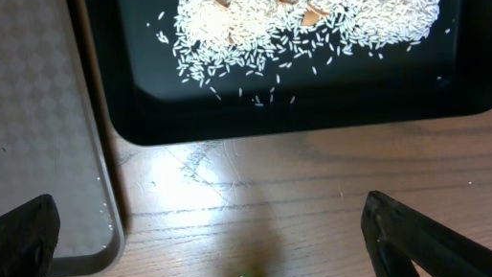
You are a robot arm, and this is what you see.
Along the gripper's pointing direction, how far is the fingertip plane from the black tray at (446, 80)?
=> Approximately 155 mm.
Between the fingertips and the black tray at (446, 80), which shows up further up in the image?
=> In the image, the black tray at (446, 80) appears further up.
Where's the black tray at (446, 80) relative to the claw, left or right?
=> Right, I think.
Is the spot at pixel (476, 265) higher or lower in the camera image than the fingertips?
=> In the camera image, the spot at pixel (476, 265) appears lower than the fingertips.
